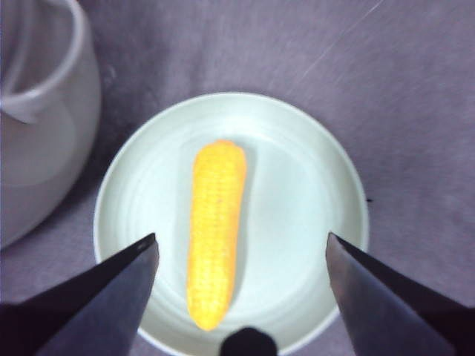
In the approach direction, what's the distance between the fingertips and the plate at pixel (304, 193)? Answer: Approximately 13 centimeters.
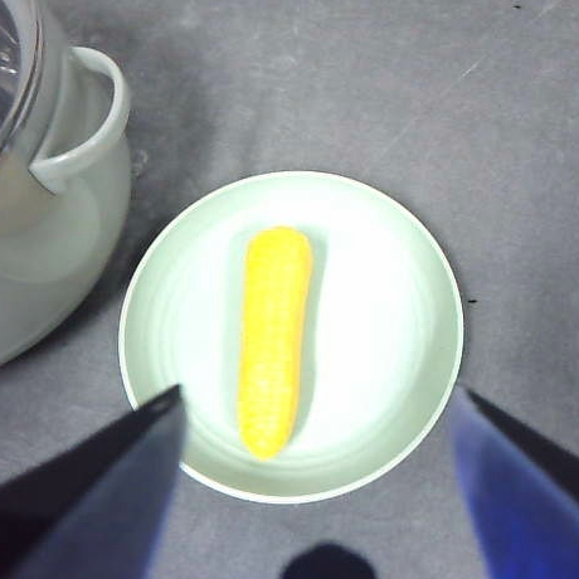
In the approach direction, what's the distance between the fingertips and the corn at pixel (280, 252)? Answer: Approximately 20 centimeters.
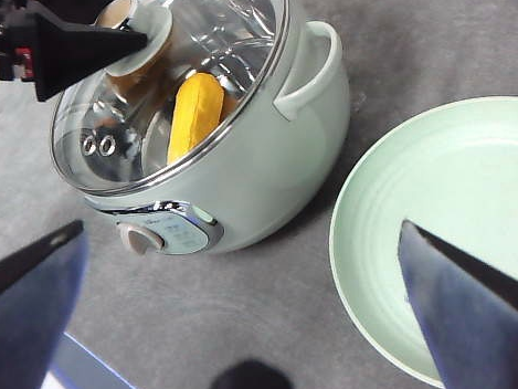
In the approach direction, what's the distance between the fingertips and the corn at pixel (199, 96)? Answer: Approximately 32 centimeters.
